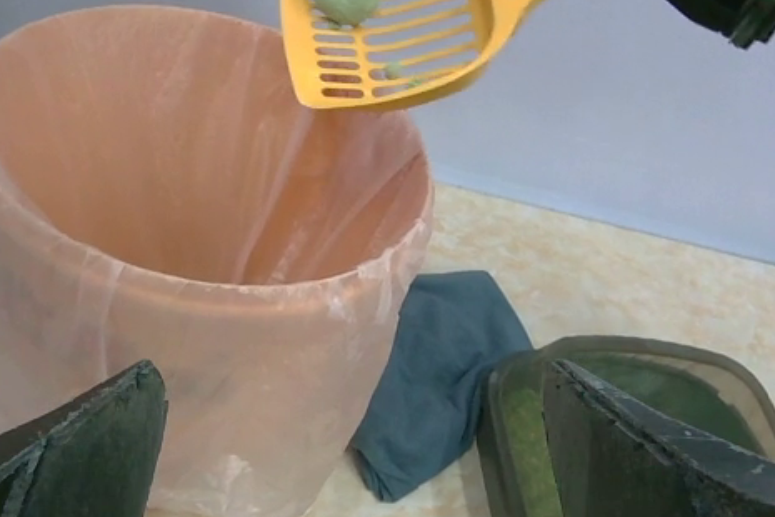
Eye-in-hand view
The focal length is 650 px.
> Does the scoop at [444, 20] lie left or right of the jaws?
Right
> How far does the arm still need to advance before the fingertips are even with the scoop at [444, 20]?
Roughly 24.3 cm
